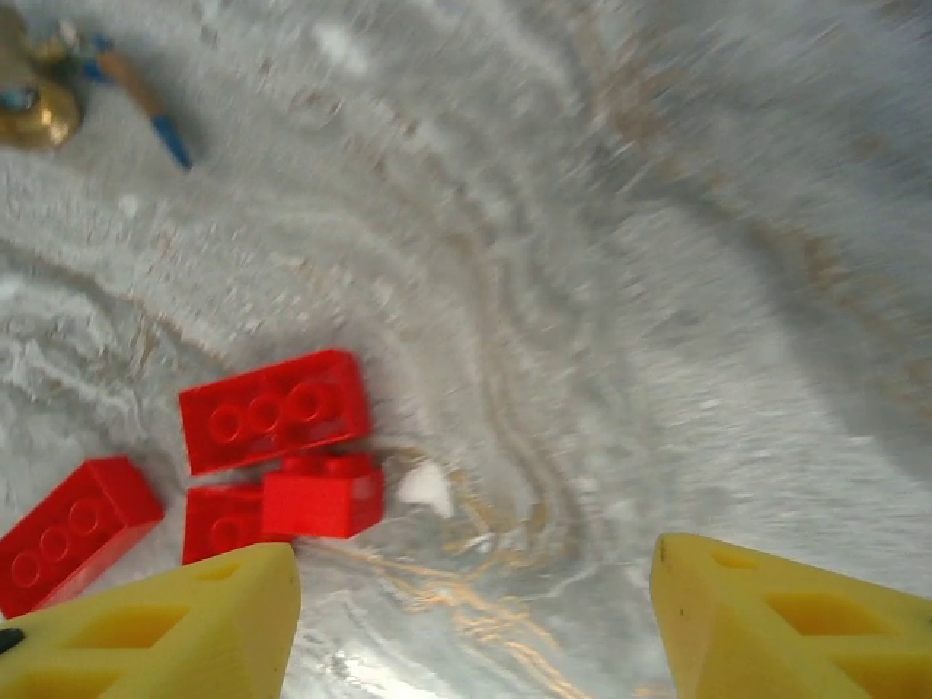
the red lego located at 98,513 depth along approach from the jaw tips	9.5 centimeters
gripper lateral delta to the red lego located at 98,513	left by 13.8 centimeters
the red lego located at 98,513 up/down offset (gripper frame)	down by 7.3 centimeters
